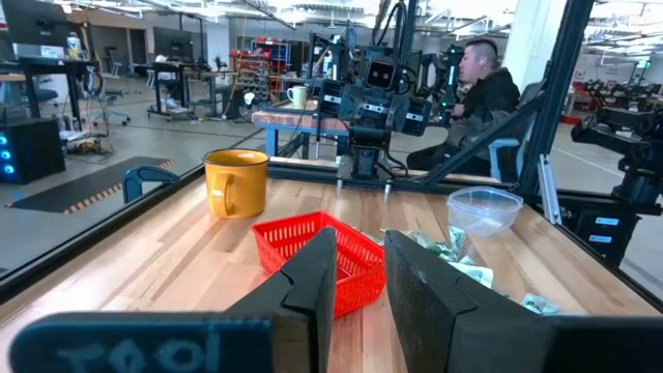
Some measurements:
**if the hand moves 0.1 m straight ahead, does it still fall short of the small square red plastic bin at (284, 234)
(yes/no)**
Yes

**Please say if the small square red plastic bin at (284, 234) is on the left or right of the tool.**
Looks like left.

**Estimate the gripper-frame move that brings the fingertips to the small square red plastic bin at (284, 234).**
Shift 0.077 m to the left, 0.152 m down and 0.301 m forward.

